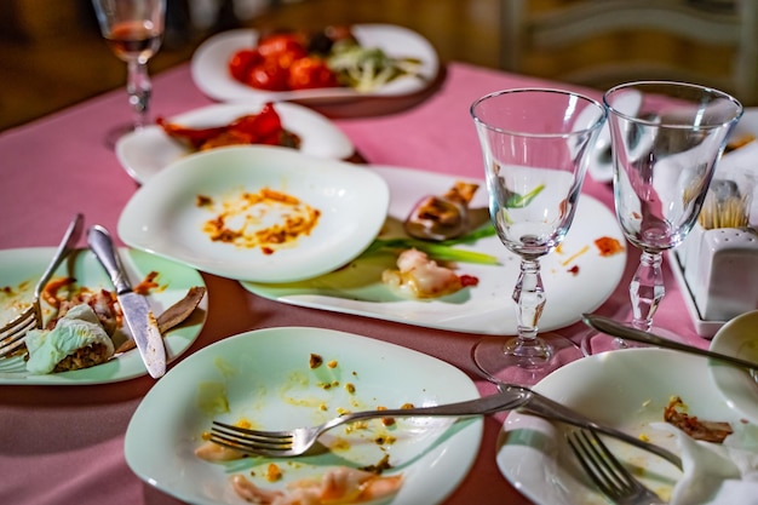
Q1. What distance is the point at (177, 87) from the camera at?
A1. Roughly 140.7 cm

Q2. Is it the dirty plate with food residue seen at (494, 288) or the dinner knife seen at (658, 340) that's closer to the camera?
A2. The dinner knife

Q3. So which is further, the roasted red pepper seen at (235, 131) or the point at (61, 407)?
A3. The roasted red pepper seen at (235, 131)

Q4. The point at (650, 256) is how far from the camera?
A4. Roughly 88.9 cm

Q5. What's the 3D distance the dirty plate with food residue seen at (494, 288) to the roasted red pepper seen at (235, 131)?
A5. Roughly 34.9 cm

